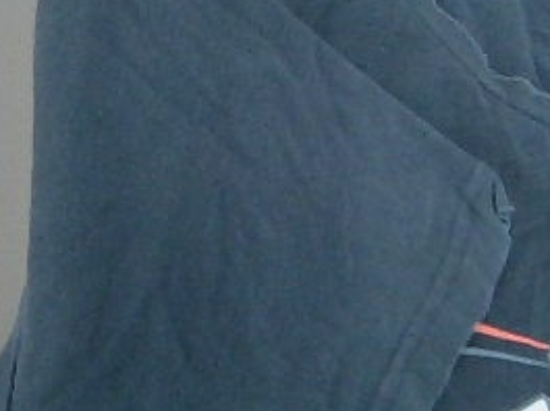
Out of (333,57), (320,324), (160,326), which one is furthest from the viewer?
(333,57)

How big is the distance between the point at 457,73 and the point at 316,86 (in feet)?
0.20

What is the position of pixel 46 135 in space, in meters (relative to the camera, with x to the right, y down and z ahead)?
(-0.063, -0.019, 0.269)

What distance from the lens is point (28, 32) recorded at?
30.2cm

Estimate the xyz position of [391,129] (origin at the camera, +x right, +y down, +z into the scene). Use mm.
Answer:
(40, -26, 328)

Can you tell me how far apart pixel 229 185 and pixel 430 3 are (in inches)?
4.50

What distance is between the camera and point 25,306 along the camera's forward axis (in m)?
0.26

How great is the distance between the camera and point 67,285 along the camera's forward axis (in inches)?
10.22

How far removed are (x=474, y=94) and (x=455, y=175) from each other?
0.03 metres

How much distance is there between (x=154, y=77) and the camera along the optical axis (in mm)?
288

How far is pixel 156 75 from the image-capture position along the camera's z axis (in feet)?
0.95

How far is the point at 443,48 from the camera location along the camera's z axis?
1.142 feet

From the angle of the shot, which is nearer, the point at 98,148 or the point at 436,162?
the point at 98,148

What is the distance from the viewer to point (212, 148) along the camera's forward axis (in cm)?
29.2

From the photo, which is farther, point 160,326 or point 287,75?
point 287,75

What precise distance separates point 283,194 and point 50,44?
3.26 inches

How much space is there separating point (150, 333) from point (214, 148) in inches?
2.35

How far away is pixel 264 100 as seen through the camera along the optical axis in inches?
12.05

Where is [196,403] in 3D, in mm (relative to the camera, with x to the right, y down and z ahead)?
(-22, 55, 271)

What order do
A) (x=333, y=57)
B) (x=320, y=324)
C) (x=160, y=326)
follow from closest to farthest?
1. (x=160, y=326)
2. (x=320, y=324)
3. (x=333, y=57)

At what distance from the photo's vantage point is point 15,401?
24.6cm

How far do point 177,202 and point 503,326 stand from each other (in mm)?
130

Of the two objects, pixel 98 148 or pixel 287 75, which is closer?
pixel 98 148
